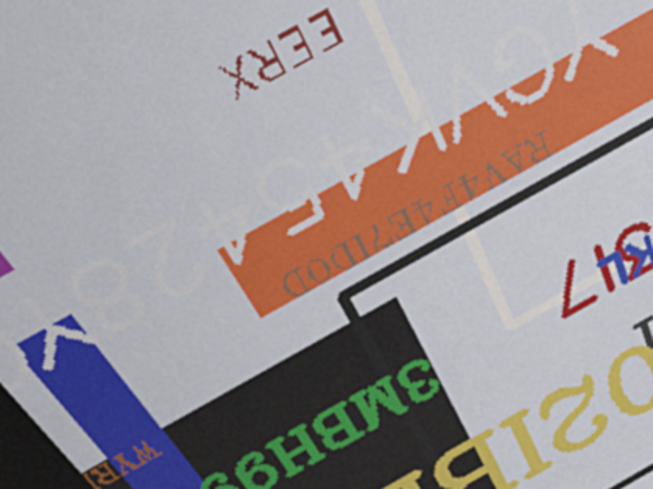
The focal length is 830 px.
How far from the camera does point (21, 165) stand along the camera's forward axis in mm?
110

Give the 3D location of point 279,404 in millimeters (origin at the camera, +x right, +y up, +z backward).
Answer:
(-7, -26, -133)

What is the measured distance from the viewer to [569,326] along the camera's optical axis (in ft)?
0.461

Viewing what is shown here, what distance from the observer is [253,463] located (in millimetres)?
136

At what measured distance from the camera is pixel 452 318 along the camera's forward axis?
134 mm

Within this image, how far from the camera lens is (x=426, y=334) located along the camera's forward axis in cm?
13.4

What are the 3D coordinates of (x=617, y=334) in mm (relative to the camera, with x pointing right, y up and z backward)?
(51, -16, -144)

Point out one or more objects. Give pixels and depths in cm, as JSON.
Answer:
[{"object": "book", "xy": [359, 234], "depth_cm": 12.4}]

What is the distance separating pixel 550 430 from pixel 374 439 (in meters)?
0.034

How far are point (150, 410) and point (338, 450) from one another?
33 mm

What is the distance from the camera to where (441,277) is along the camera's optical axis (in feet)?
0.429

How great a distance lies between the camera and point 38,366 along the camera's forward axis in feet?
0.397

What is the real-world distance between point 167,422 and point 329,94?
0.056 metres

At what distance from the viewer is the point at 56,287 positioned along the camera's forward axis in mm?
117
